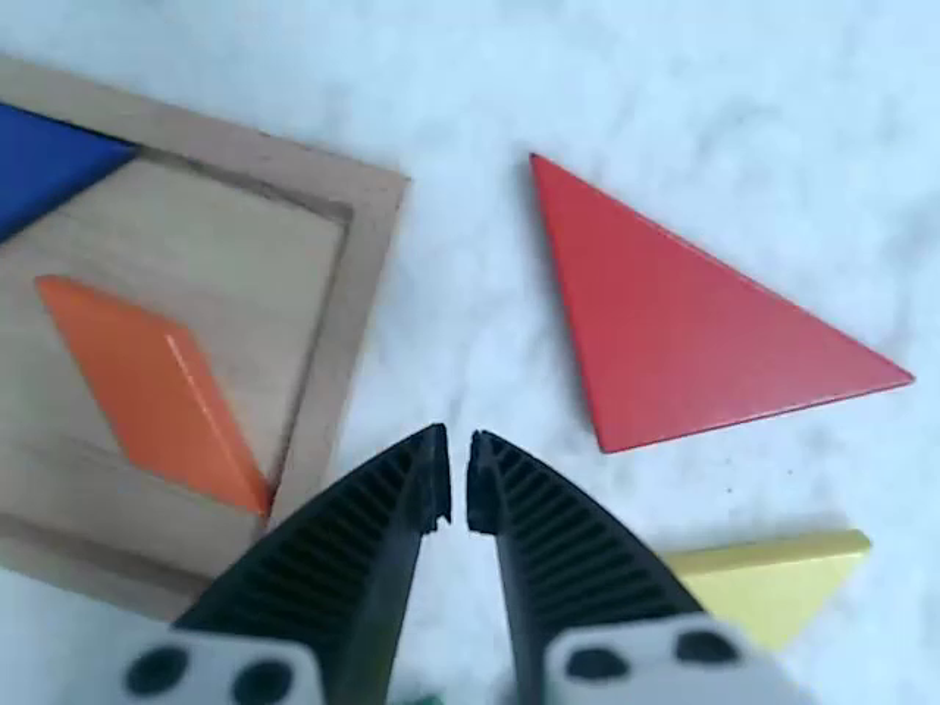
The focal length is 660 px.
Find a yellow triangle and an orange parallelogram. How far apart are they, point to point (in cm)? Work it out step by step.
Yellow triangle: pixel (764, 580), depth ≈ 15.1 cm
Orange parallelogram: pixel (147, 389), depth ≈ 15.4 cm
Gap across the image ≈ 14.8 cm
Depth gap = 15.4 − 15.1 = 0.3 cm
Distance = √(gap across the image² + depth gap²) = √(14.8² + 0.3²) = 14.8 cm
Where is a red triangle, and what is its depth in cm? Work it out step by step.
Pixel: (676, 323)
Edge pixels: (613, 453), (724, 263)
Apparent size = √((724 − 613)² + (453 − 263)²) = 220 px
Real size ≈ 4.7 cm
Depth = focal length × real size ÷ apparent size = 660 × 4.7 ÷ 220 = 14.1 cm
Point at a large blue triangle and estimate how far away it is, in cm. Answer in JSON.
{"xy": [44, 154], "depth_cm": 14.3}
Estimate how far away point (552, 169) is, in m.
0.14
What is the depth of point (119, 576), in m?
0.17
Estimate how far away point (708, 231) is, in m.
0.14
